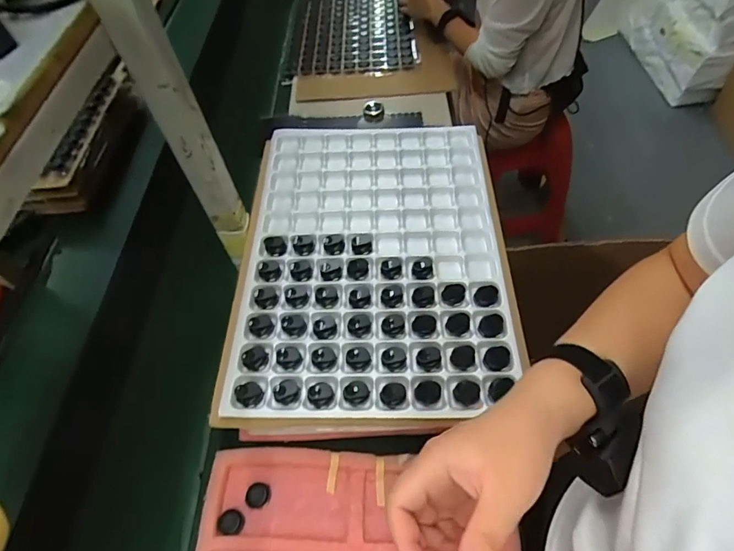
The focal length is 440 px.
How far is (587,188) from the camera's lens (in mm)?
2038

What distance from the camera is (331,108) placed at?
1.047m

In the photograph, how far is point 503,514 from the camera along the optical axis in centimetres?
25.1

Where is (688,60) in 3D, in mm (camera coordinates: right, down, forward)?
(1212, -810, 1670)

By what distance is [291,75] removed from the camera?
1.115 m

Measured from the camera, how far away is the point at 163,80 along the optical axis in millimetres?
466

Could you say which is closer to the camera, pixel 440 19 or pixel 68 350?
pixel 68 350

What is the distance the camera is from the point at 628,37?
2.094m

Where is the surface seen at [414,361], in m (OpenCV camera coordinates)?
(0.058, 0.105, 0.538)

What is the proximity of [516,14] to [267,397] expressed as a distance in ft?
2.892

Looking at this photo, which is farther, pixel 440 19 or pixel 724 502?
pixel 440 19

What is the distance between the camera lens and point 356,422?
506 mm

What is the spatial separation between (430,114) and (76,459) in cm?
98.8

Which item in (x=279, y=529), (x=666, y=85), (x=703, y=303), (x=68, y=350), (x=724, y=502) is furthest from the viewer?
(x=666, y=85)

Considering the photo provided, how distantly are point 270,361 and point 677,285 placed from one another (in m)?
0.426

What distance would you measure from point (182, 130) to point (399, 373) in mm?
387

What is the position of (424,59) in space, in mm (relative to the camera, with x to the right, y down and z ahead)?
(145, -541, 1108)

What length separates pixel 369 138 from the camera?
783 mm

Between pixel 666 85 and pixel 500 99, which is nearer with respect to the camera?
pixel 500 99

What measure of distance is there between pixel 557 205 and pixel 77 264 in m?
1.533

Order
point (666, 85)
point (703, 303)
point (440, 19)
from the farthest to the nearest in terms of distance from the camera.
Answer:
point (666, 85) → point (440, 19) → point (703, 303)

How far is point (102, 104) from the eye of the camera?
97.7 centimetres

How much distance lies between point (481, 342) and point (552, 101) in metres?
0.840
